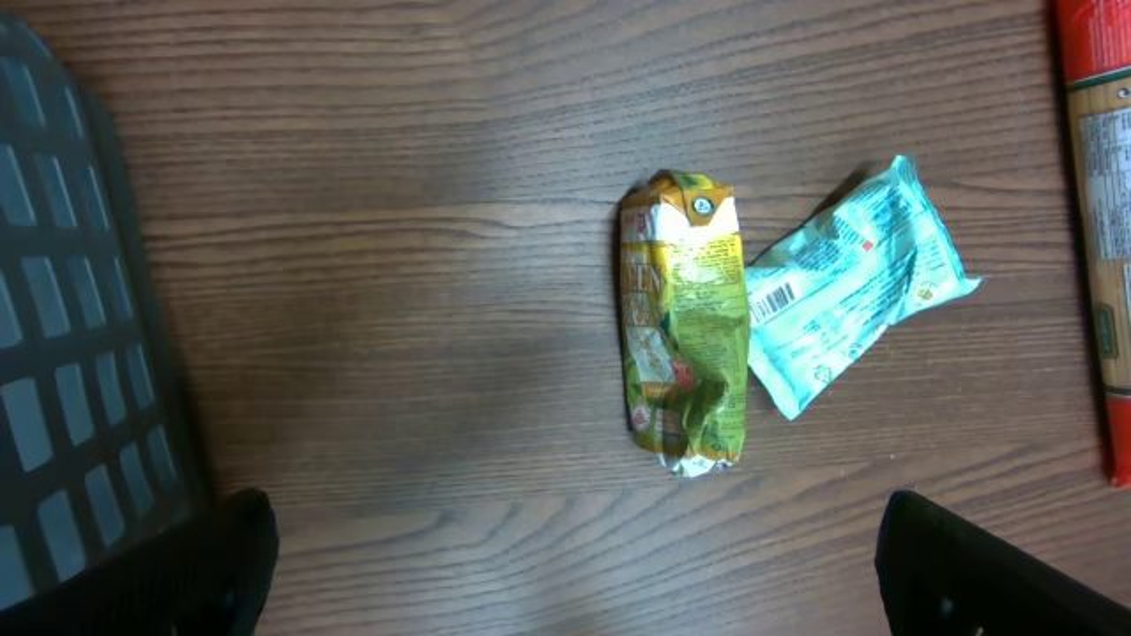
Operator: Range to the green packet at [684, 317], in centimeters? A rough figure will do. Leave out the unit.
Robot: 26
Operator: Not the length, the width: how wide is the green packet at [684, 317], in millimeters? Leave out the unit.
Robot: 64
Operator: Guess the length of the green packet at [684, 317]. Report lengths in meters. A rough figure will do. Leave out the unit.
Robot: 0.14
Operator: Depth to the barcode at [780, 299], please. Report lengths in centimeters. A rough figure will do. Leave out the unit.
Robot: 29
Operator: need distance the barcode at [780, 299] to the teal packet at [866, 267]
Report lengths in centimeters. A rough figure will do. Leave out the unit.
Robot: 5
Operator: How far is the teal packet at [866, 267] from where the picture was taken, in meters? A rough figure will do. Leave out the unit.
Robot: 0.30
